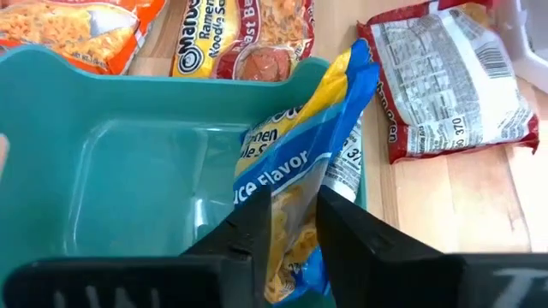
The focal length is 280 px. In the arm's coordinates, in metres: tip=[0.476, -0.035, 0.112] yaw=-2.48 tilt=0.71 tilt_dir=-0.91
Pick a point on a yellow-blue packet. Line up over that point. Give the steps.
Yellow-blue packet: pixel (299, 179)
Going straight down, the gripper lands at: (299, 199)
Gap right in the image ≈ -0.001 m
Gap up in the image ≈ 0.007 m
Image right, in the arm's axes = (cos(yaw), sin(yaw)) = (cos(-2.48), sin(-2.48)) = (-0.789, -0.614)
Image up, in the arm's axes = (-sin(yaw), cos(yaw)) = (0.614, -0.789)
Move = gap right × image right + gap up × image up = -0.001 × (-0.789, -0.614) + 0.007 × (0.614, -0.789) = (0.005, -0.005) m
New position = tip + move = (0.476, -0.035) + (0.005, -0.005) = (0.481, -0.040) m
Distance to move = √(0.005² + (-0.005)²) = 0.007 m
Lined up to begin with (within 0.02 m)? 0.007 < 0.02, so yes
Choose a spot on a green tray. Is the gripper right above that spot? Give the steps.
Green tray: pixel (128, 162)
Going straight down, the gripper lands at: (299, 199)
Gap right in the image ≈ -0.119 m
Gap up in the image ≈ 0.043 m
Image right, in the arm's axes = (cos(yaw), sin(yaw)) = (cos(-2.48), sin(-2.48)) = (-0.789, -0.614)
Image up, in the arm's axes = (-sin(yaw), cos(yaw)) = (0.614, -0.789)
Move = gap right × image right + gap up × image up = -0.119 × (-0.789, -0.614) + 0.043 × (0.614, -0.789) = (0.120, 0.039) m
New position = tip + move = (0.476, -0.035) + (0.120, 0.039) = (0.596, 0.004) m
Distance to move = √(0.120² + 0.039²) = 0.126 m
Lined up (within 0.02 m)? 0.126 ≥ 0.02, so no
